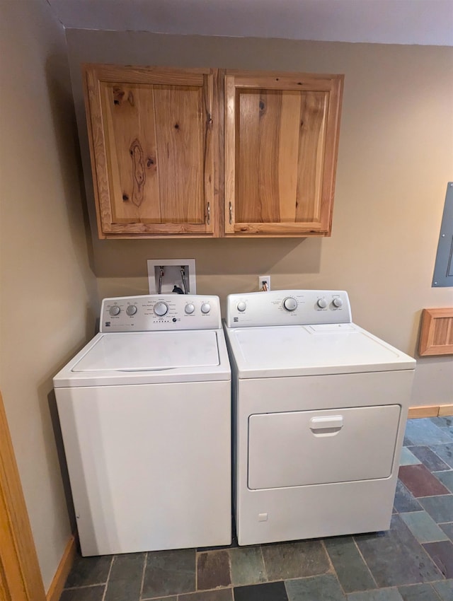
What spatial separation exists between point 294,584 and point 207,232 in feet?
5.02

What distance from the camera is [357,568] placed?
50.5 inches

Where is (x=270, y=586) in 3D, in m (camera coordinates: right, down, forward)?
(0.17, 1.14, 1.22)

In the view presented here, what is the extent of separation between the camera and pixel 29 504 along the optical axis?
1.04 metres

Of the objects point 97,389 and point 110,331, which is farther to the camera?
point 110,331

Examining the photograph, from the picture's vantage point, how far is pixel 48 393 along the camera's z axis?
3.93 feet

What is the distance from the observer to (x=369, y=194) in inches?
71.1

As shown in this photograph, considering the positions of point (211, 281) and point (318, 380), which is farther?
point (211, 281)

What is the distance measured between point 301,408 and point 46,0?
1987mm

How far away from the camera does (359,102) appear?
1674 millimetres

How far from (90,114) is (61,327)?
909 mm

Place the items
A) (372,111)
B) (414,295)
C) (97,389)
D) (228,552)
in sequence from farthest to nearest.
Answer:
(414,295) > (372,111) > (228,552) > (97,389)

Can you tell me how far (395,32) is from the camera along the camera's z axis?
1.53 m

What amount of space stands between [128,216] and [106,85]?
1.72ft

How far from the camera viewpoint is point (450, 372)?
219 cm

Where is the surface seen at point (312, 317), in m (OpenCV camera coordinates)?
(0.47, 0.09, 1.68)

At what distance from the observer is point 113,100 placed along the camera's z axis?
4.23 feet

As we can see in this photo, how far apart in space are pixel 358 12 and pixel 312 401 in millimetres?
1719

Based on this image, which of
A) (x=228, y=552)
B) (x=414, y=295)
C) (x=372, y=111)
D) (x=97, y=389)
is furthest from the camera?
(x=414, y=295)

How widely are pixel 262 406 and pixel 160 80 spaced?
1392mm

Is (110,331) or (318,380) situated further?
(110,331)

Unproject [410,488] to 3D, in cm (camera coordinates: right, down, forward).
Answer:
(100, 103, 168)

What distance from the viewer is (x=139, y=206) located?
4.65ft
